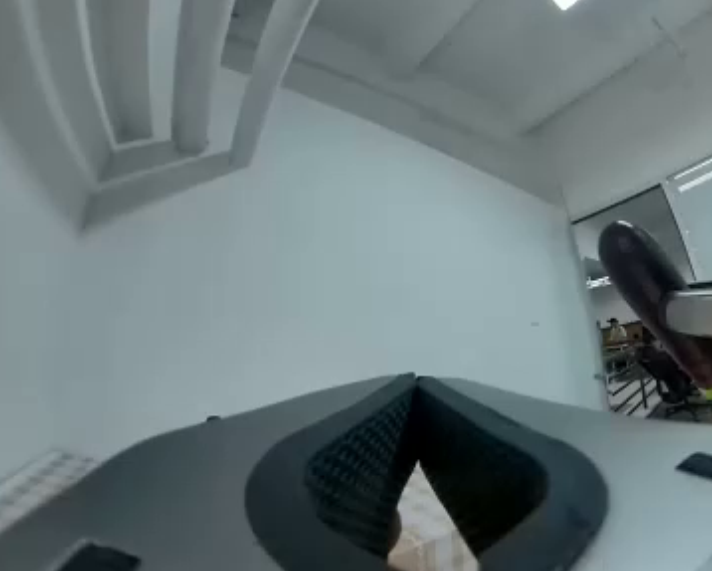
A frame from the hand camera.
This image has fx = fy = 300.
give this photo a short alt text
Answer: gripper facing a blank white wall
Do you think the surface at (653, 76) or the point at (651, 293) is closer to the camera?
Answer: the point at (651, 293)
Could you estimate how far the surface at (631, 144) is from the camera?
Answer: approx. 1.71 m
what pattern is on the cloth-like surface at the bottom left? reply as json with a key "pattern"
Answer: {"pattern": "checkered"}
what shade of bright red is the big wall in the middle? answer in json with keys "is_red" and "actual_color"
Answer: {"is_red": false, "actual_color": "white"}
